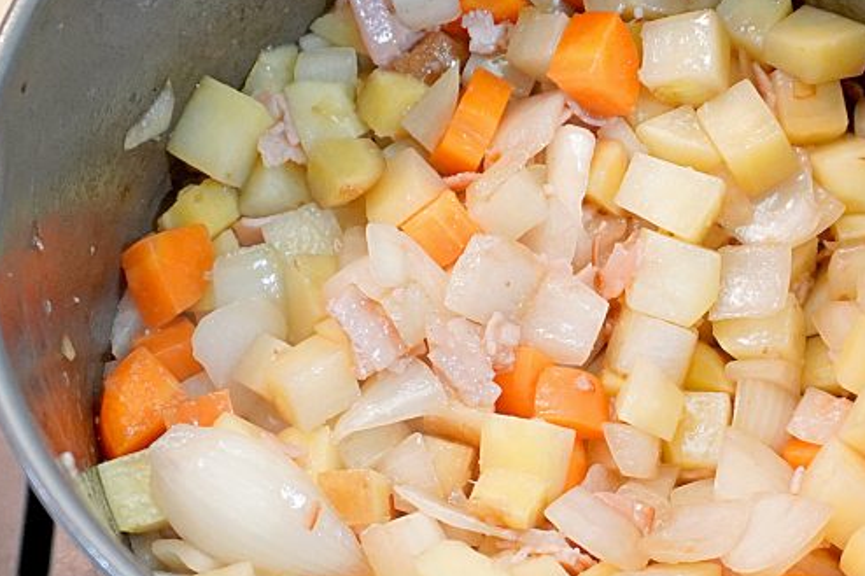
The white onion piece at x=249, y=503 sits 0.320 m from the camera.
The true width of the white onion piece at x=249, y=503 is 0.019 m.
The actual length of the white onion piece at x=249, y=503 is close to 0.039 m.
